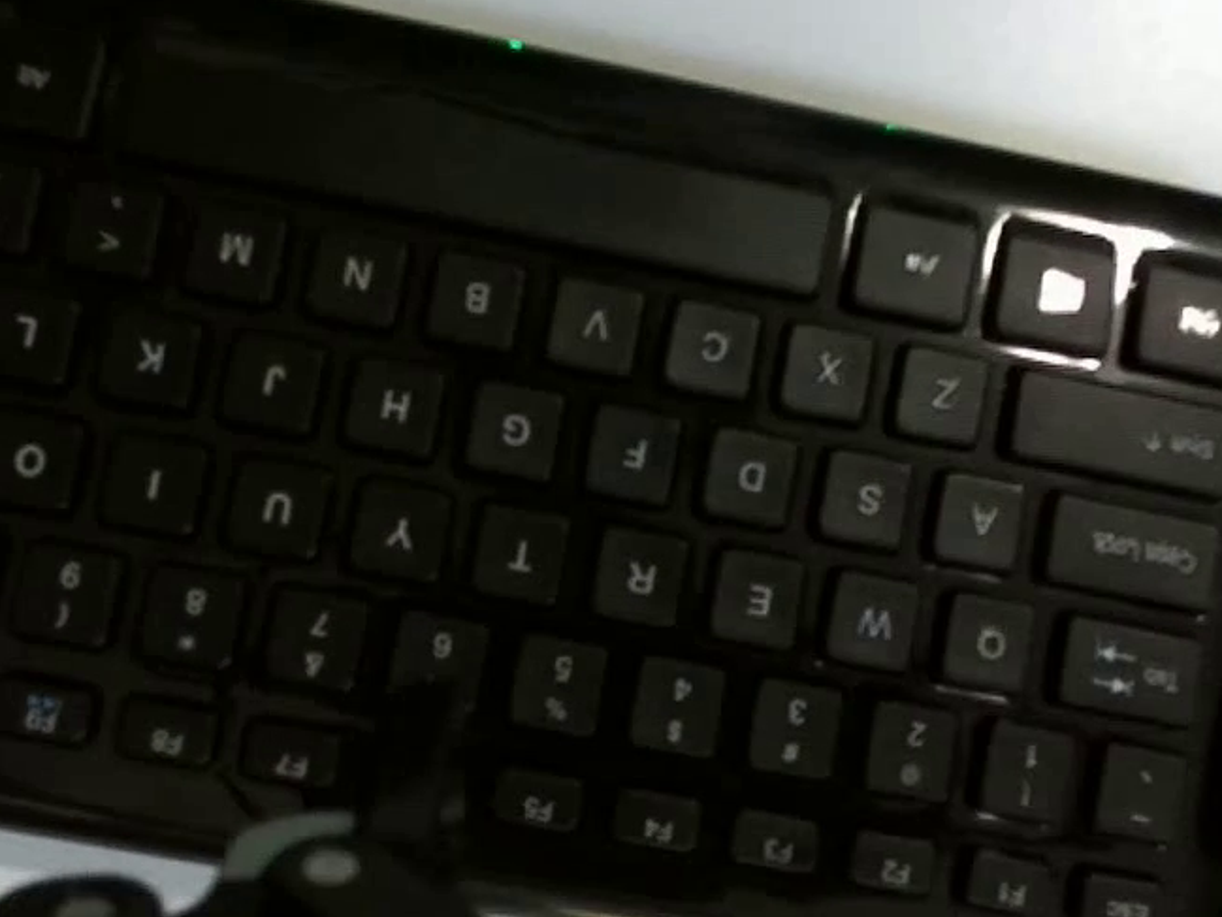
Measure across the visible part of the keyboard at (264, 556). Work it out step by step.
Real span: about 13.4 cm
Edges: (215, 849), (357, 12)
Apparent span = sqrt((357 - 215)^2 + (849 - 12)^2) = 849 px
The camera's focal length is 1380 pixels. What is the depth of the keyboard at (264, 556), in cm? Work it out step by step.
Depth = focal length * real span / apparent span = 1380 * 13.4 / 849 = 21.8 cm
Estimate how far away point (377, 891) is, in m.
0.112
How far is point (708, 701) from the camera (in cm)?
21.5
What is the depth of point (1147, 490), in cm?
22.4
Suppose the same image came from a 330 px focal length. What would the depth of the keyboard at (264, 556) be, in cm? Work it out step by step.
Depth = focal length * real span / apparent span = 330 * 13.4 / 849 = 5.2 cm
